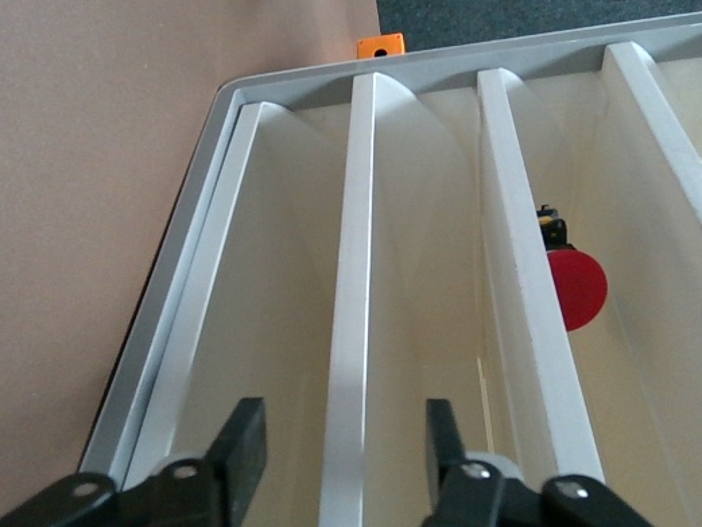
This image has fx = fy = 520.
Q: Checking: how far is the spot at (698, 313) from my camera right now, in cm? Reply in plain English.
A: The spot at (698, 313) is at a depth of 19.1 cm.
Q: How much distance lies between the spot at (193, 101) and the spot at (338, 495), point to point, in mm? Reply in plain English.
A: From the spot at (193, 101) to the spot at (338, 495) it is 209 mm.
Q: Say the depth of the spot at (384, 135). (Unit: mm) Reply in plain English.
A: The spot at (384, 135) is at a depth of 301 mm.
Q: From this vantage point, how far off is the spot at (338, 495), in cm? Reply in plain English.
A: The depth of the spot at (338, 495) is 14.9 cm.
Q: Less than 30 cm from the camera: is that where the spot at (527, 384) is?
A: Yes
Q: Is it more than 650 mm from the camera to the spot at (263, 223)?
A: No
